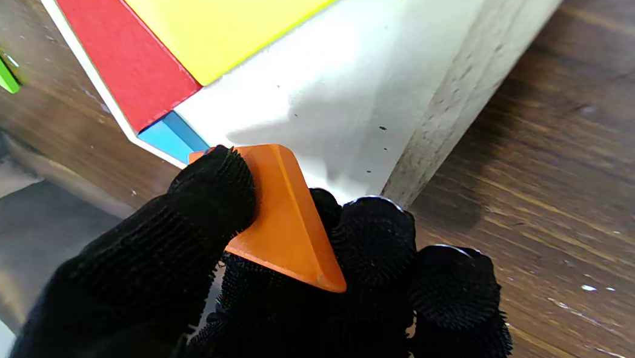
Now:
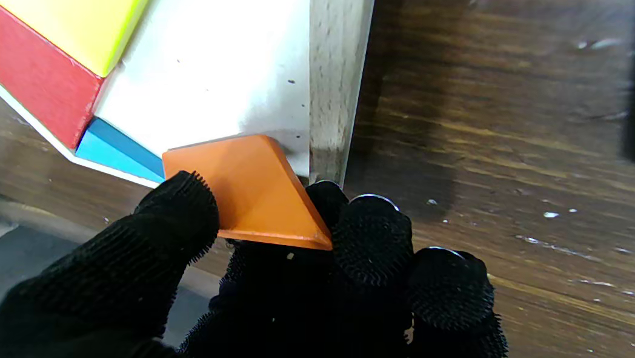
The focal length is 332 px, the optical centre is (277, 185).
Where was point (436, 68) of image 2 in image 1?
[525, 148]
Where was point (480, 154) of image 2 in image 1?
[540, 224]
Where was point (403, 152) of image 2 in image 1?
[465, 206]
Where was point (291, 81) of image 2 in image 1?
[382, 128]
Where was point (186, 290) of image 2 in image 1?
hidden
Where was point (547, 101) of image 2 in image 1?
[619, 197]
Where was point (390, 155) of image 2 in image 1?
[451, 205]
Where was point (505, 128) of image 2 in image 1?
[571, 209]
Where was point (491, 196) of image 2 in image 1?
[536, 260]
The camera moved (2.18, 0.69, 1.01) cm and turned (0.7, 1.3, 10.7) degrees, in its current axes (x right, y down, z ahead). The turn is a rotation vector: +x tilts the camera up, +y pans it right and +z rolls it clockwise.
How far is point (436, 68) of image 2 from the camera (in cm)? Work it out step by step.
In image 1: (525, 148)
Lens distortion: small
Without the rotation = (525, 148) rotated by (-0.7, -1.3, -10.7) degrees = (502, 109)
Shift in x = 502 - 436 = 66 px
Pixels from centre = 502 - 277 = 225 px
Depth = (focal length * move right - pixels from centre * move ahead) / shift = (332 * 2.18 - 225 * 1.01) / 66 = (723.76 - 227.25) / 66 = 496.51 / 66 = 7.5 cm
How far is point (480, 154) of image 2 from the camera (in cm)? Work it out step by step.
In image 1: (540, 224)
Lens distortion: small
Without the rotation = (540, 224) rotated by (-0.7, -1.3, -10.7) degrees = (531, 179)
Shift in x = 531 - 480 = 51 px
Pixels from centre = 531 - 277 = 254 px
Depth = (focal length * move right - pixels from centre * move ahead) / shift = (332 * 2.18 - 254 * 1.01) / 51 = (723.76 - 256.54) / 51 = 467.22 / 51 = 9.2 cm
